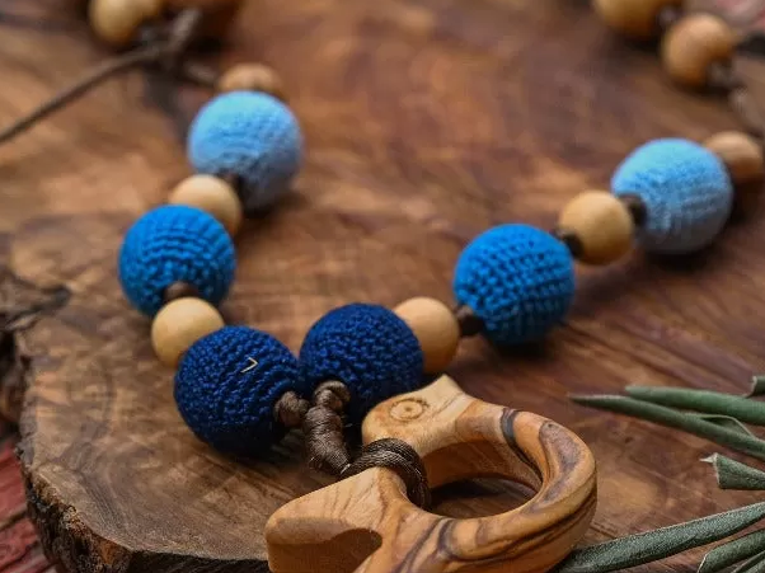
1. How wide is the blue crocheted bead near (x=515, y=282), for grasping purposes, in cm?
2.1cm.
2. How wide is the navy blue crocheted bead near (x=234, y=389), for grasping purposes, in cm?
2.1cm.
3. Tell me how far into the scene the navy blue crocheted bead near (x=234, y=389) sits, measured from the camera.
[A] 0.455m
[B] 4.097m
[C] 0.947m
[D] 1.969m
A
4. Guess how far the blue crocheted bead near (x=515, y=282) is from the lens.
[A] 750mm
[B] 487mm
B
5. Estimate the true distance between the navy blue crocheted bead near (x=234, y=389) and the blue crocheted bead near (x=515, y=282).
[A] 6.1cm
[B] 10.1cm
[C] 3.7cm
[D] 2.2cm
A
